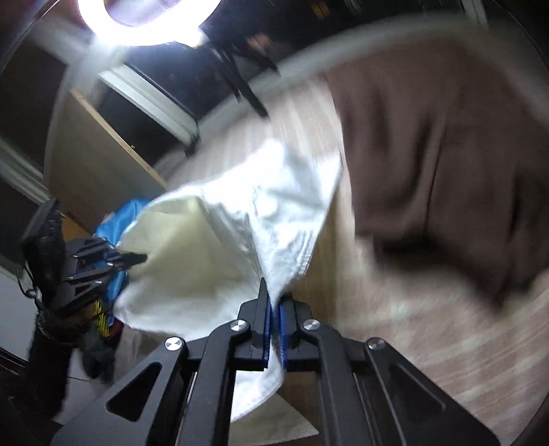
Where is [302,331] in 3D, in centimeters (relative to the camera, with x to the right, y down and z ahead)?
(1.0, 3.8, 7.4)

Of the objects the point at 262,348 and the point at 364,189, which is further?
the point at 364,189

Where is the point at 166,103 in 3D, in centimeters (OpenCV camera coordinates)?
(-26.6, -31.2, 39.8)

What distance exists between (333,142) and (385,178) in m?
0.096

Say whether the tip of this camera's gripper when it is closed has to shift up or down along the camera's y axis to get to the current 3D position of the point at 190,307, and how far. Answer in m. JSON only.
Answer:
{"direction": "down", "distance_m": 0.044}

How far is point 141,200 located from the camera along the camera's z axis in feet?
1.491

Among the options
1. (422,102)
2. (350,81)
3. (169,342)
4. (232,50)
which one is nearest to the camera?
(169,342)

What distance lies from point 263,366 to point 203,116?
21.23 inches

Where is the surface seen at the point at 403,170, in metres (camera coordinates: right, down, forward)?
(0.079, -0.037, 0.110)

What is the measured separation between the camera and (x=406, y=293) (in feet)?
0.344

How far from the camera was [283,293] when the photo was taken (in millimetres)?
104

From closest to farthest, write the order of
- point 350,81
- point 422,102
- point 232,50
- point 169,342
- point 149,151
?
point 169,342
point 422,102
point 350,81
point 232,50
point 149,151

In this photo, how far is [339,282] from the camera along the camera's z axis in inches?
5.29

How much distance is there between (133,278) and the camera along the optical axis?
0.762 ft

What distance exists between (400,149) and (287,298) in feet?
0.384

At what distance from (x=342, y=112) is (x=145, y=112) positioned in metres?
0.457

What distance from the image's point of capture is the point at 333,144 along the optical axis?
191 millimetres

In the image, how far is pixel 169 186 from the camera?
42.2cm

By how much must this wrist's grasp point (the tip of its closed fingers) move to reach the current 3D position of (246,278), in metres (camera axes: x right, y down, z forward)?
(-0.025, 0.004, 0.047)

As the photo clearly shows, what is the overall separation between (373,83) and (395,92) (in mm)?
27

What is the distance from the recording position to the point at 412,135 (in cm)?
11.1

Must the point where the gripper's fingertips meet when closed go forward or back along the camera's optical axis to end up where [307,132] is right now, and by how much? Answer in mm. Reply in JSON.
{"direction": "forward", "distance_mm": 94}

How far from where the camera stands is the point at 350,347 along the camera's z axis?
67 mm

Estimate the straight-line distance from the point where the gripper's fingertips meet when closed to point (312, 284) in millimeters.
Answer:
30

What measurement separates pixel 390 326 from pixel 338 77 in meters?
0.229

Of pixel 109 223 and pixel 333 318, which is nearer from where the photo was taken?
pixel 333 318

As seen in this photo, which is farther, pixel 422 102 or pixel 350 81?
pixel 350 81
